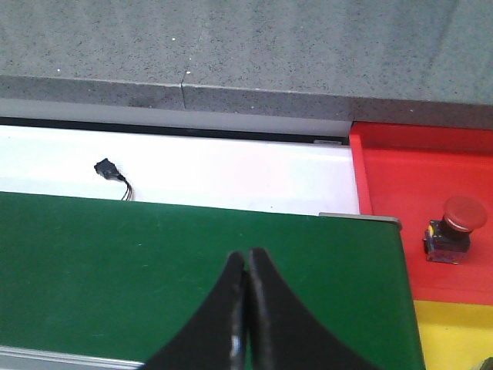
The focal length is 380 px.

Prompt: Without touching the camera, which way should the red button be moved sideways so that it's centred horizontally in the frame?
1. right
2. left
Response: 2. left

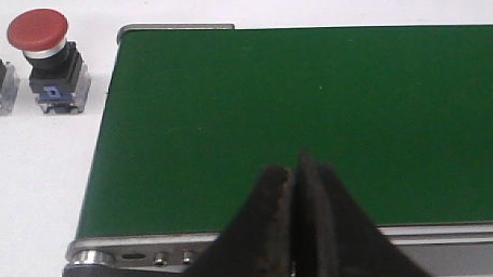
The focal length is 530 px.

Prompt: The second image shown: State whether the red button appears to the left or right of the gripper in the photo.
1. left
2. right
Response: 1. left

